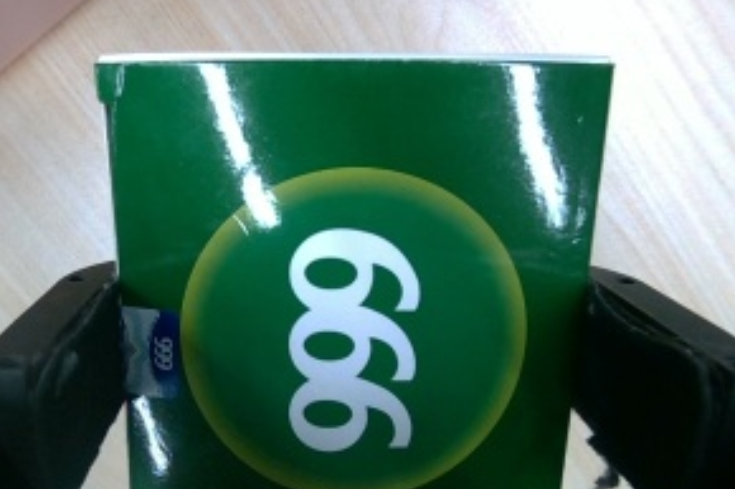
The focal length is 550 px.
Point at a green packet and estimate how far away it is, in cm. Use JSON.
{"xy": [356, 193], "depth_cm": 8.0}
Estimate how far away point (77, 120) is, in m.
0.192
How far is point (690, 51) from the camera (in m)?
0.188
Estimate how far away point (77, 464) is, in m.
0.074
